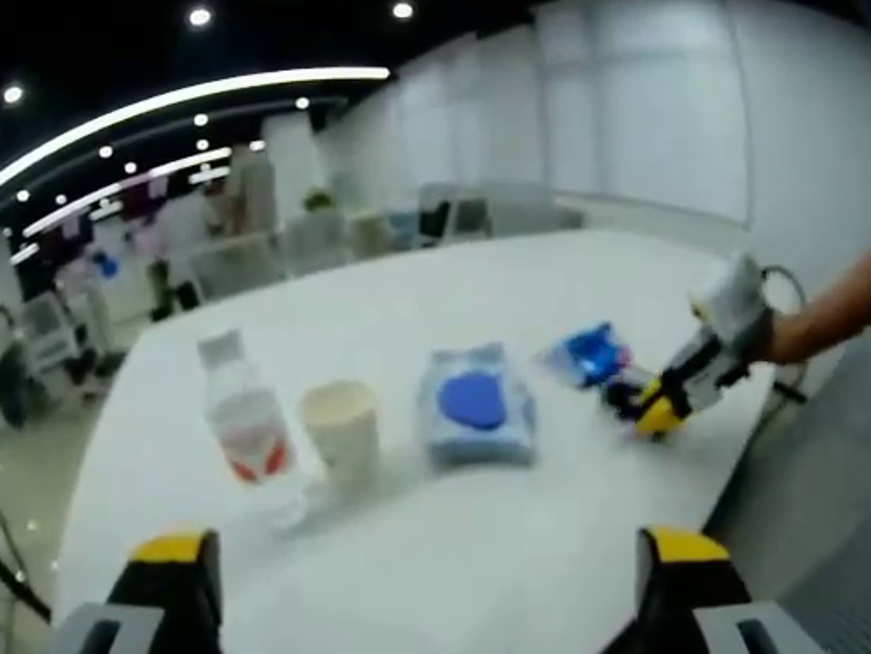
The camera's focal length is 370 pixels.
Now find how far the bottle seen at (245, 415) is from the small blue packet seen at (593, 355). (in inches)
17.6 inches
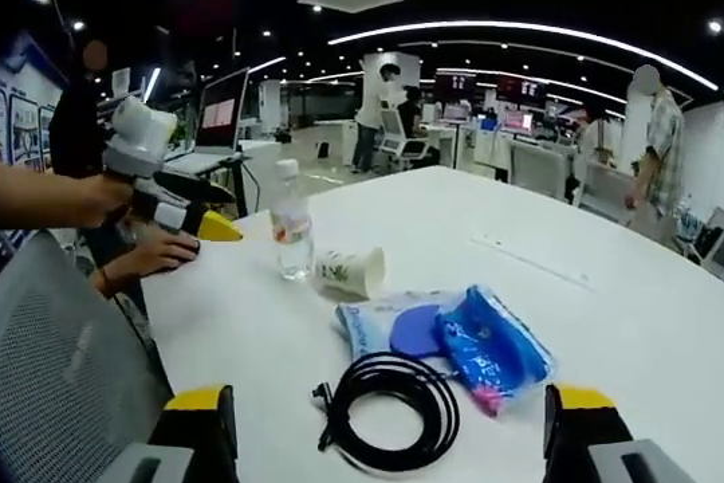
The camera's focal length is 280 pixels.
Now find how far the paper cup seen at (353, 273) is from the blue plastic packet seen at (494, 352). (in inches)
7.8 inches
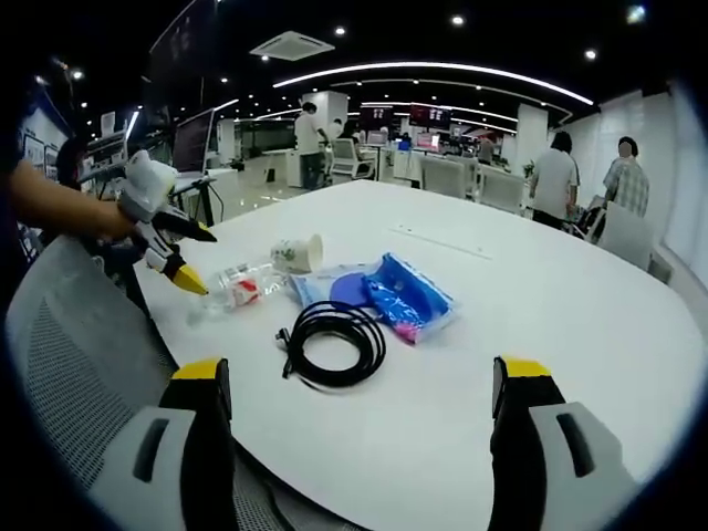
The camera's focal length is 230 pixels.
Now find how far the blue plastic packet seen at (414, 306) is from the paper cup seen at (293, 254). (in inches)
8.7 inches
